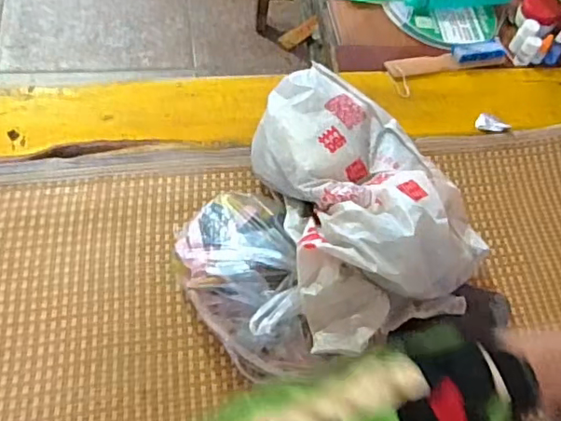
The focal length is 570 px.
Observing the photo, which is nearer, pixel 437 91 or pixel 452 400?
pixel 452 400

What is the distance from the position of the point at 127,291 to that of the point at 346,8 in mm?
637

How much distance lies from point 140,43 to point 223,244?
1.337 meters

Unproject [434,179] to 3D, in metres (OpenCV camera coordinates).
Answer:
(0.193, -0.039, 0.711)

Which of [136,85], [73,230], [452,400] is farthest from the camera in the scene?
[136,85]

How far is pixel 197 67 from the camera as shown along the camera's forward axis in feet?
6.018

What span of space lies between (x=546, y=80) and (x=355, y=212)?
1.794 feet

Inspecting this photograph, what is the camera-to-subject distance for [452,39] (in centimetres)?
101.1

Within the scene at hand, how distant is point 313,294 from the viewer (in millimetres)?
621

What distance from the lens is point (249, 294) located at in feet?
2.112

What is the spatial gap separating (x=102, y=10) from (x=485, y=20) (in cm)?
131.8

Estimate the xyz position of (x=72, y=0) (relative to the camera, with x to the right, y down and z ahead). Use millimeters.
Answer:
(-696, -702, 1897)

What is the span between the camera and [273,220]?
0.704 metres

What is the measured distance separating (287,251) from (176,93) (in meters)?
0.330

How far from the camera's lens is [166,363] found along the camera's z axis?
0.668 m

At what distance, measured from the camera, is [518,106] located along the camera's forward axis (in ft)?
3.029

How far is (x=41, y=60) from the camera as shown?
1.715 metres

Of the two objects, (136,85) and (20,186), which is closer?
(20,186)

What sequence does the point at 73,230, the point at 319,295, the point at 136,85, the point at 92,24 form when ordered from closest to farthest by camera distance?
the point at 319,295 → the point at 73,230 → the point at 136,85 → the point at 92,24

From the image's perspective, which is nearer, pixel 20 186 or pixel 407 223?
pixel 407 223

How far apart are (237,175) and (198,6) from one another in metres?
1.348

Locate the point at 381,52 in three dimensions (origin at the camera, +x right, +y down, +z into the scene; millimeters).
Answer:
(175, -273, 981)

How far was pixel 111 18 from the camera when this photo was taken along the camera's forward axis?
186.4 centimetres
